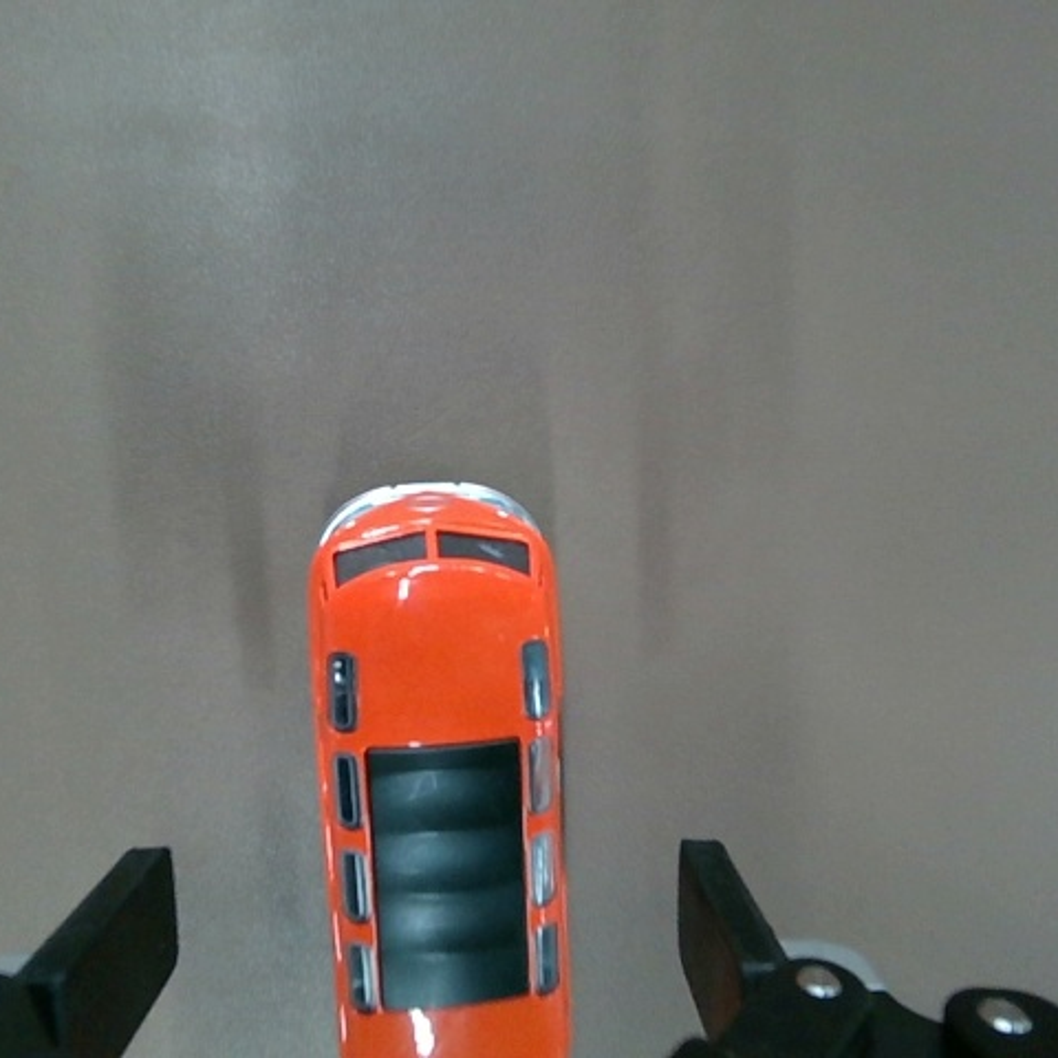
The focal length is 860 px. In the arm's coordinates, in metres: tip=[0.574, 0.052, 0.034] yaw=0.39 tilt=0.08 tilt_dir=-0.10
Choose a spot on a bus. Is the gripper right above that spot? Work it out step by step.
Bus: at (435, 770)
Going straight down, the gripper lands at: (431, 861)
Error right in the picture ≈ 0.001 m
Error up in the picture ≈ 0.024 m
Picture right, in the arm's axes = (cos(yaw), sin(yaw)) = (cos(0.39), sin(0.39)) = (0.925, 0.380)
Picture up, in the arm's axes = (-sin(yaw), cos(yaw)) = (-0.380, 0.925)
Move = error right × picture right + error up × picture up = 0.001 × (0.925, 0.380) + 0.024 × (-0.380, 0.925) = (-0.008, 0.023) m
Target = tip + move = (0.574, 0.052) + (-0.008, 0.023) = (0.566, 0.075) m
Length of the move = √((-0.008)² + 0.023²) = 0.024 m
Lined up (within 0.02 m)? 0.024 ≥ 0.02, so no
